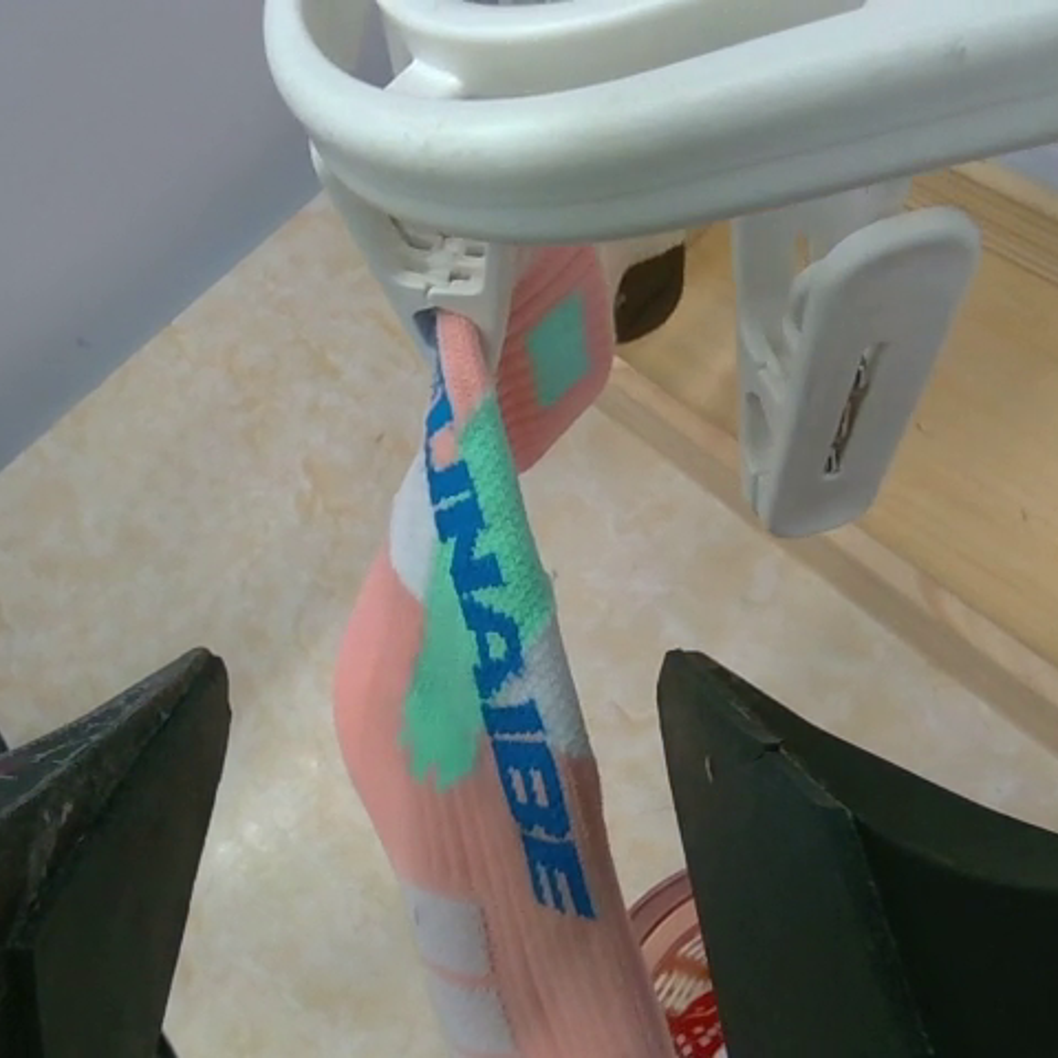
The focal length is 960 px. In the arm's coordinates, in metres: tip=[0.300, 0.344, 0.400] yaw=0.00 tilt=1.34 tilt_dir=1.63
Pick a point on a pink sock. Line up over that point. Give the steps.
Pink sock: at (468, 759)
Where the gripper would land: (446, 666)
Error right in the picture ≈ 0.002 m
Error up in the picture ≈ -0.013 m
Picture right, in the arm's axes = (cos(yaw), sin(yaw)) = (cos(0.00), sin(0.00)) = (1.000, 0.000)
Picture up, in the arm's axes = (-sin(yaw), cos(yaw)) = (0.000, 1.000)
Move = error right × picture right + error up × picture up = 0.002 × (1.000, 0.000) + (-0.013) × (0.000, 1.000) = (0.002, -0.013) m
Target = tip + move = (0.300, 0.344) + (0.002, -0.013) = (0.302, 0.331) m
Distance to move = √(0.002² + (-0.013)²) = 0.013 m
Lined up already (within 0.02 m)? 0.013 < 0.02, so yes
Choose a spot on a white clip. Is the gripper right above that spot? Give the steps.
White clip: at (435, 270)
Where the gripper would land: (446, 666)
Error right in the picture ≈ 0.008 m
Error up in the picture ≈ 0.043 m
Picture right, in the arm's axes = (cos(yaw), sin(yaw)) = (cos(0.00), sin(0.00)) = (1.000, 0.000)
Picture up, in the arm's axes = (-sin(yaw), cos(yaw)) = (0.000, 1.000)
Move = error right × picture right + error up × picture up = 0.008 × (1.000, 0.000) + 0.043 × (0.000, 1.000) = (0.008, 0.043) m
Target = tip + move = (0.300, 0.344) + (0.008, 0.043) = (0.308, 0.387) m
Distance to move = √(0.008² + 0.043²) = 0.044 m
Lined up (within 0.02 m)? 0.044 ≥ 0.02, so no
